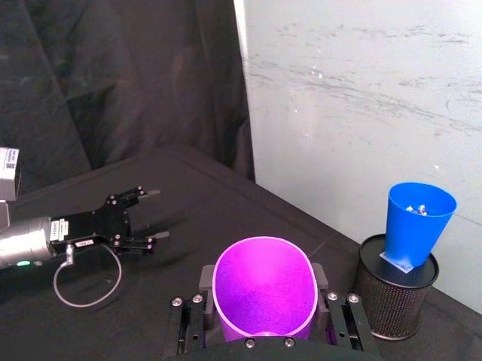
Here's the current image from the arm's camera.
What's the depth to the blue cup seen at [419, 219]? 11.3 inches
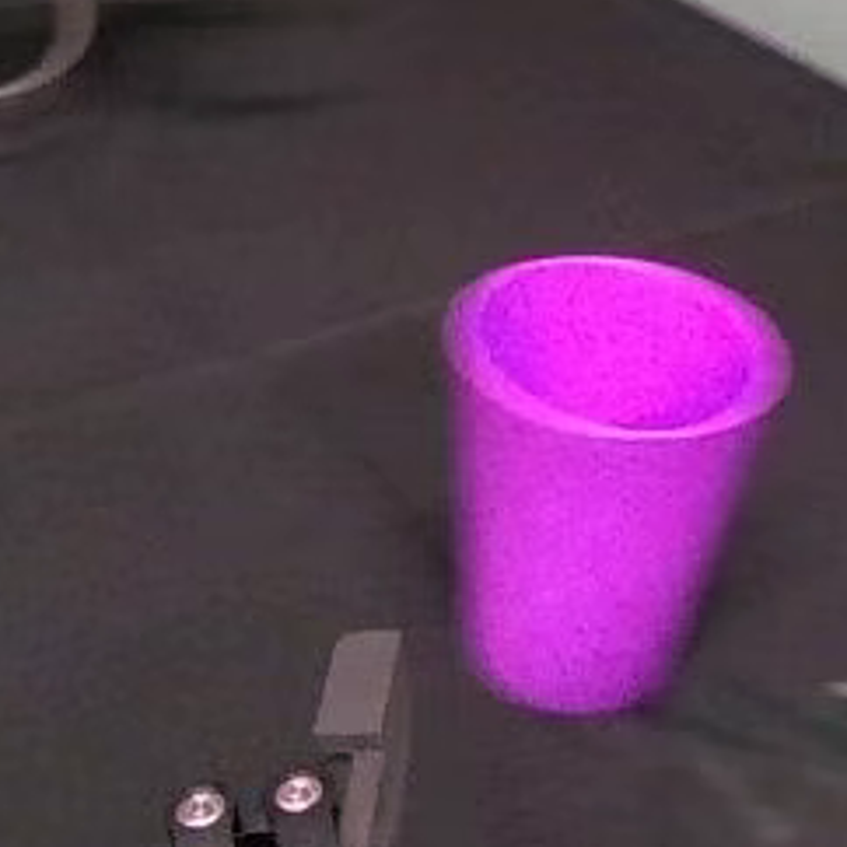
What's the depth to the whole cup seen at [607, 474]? 9.9 inches
